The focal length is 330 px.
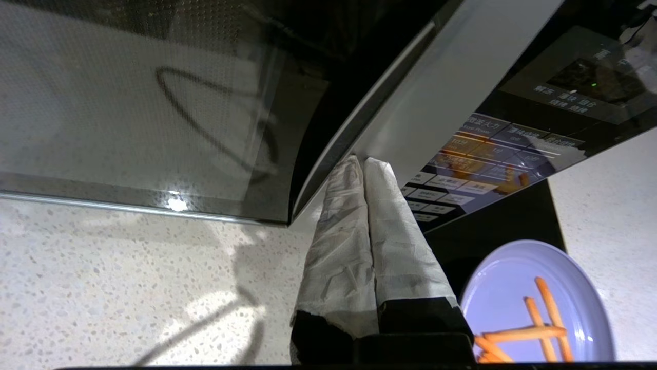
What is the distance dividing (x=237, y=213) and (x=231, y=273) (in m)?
0.05

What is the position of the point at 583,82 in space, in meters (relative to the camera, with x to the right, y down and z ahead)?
(0.089, -0.038, 0.115)

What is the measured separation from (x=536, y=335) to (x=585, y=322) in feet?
0.24

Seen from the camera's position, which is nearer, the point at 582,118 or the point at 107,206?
the point at 582,118

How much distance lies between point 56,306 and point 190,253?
3.66 inches

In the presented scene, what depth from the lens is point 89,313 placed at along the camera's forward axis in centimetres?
23.8

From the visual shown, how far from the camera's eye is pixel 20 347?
0.724ft

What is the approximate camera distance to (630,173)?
54.9 cm

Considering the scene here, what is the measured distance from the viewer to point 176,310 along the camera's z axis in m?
0.26

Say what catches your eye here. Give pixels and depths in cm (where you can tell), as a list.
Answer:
- dark glass door (144,108)
- button panel (477,170): 17.4 cm

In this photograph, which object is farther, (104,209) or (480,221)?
(480,221)

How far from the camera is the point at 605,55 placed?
0.342ft

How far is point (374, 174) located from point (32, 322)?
26.2 cm

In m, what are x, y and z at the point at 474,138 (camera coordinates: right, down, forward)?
(0.064, -0.024, 0.147)

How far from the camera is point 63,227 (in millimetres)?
253

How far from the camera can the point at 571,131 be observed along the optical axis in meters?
0.14

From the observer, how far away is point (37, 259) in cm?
24.0

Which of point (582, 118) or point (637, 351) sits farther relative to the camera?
point (637, 351)
